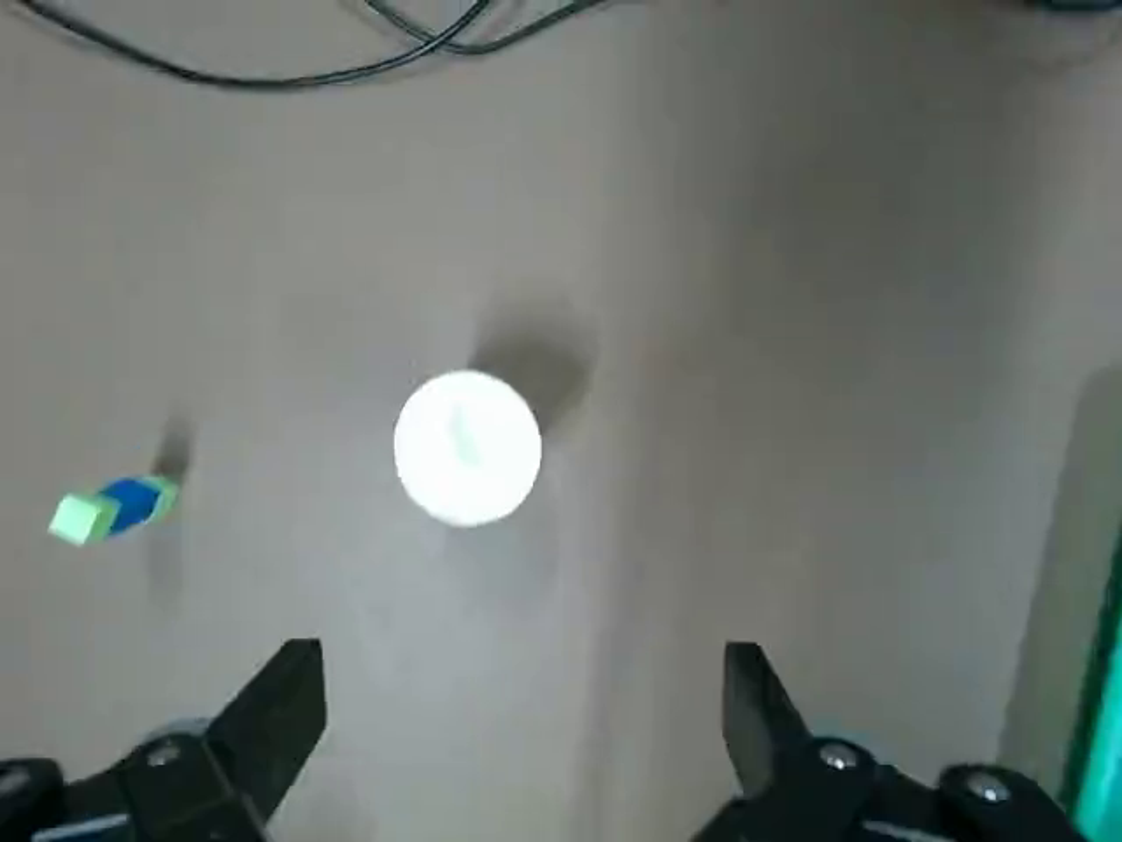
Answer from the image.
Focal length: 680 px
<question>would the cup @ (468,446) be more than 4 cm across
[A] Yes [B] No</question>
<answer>A</answer>
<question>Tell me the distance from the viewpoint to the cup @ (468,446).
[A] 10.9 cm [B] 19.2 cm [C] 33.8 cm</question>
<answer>C</answer>
